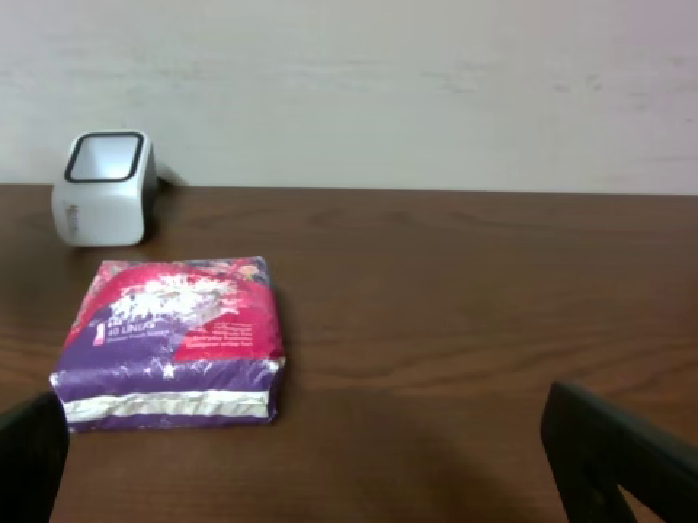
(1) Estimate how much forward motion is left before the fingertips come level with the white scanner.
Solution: approximately 37.0 centimeters
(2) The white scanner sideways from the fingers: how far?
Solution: left by 18.8 centimeters
